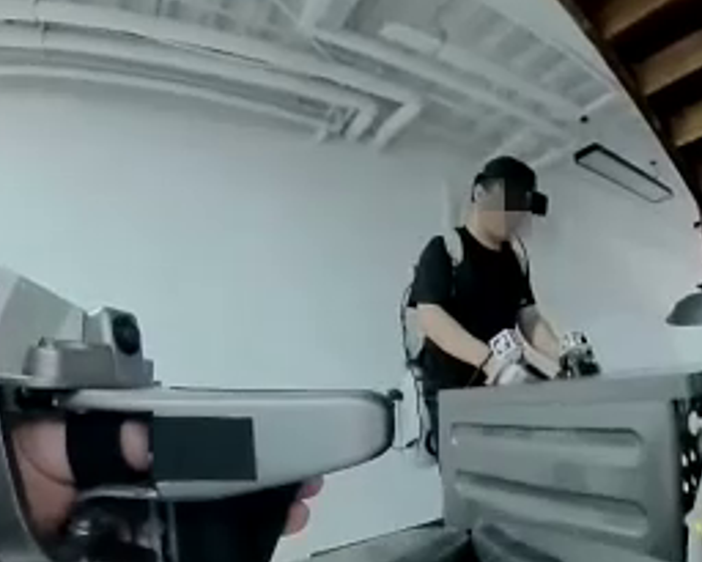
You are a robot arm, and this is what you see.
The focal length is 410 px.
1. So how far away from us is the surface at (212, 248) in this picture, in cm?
~197.9 centimetres
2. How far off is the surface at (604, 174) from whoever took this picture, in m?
~2.559 metres
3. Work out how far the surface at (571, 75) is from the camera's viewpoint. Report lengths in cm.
~211.2 centimetres
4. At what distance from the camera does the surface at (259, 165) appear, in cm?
~214.8 centimetres
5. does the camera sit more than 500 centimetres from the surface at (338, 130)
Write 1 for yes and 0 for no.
0
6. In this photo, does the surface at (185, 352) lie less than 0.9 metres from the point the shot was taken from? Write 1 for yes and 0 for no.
0
